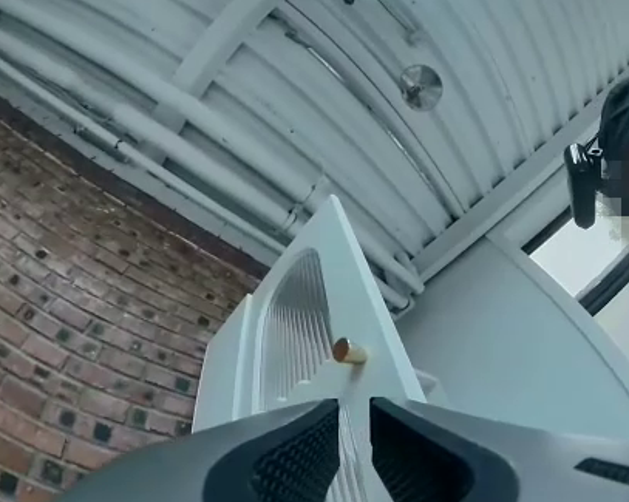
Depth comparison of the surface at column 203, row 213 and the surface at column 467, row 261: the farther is the surface at column 467, row 261.
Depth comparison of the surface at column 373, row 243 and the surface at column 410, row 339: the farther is the surface at column 410, row 339.
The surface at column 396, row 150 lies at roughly 1.39 meters from the camera.
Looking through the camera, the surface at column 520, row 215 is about 1.34 meters away.
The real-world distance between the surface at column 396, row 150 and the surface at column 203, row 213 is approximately 1.17 meters.
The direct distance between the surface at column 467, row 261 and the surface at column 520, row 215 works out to 0.54 meters.
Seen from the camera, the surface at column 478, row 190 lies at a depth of 1.53 meters.
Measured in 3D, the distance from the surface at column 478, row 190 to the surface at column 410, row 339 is 1.27 meters.
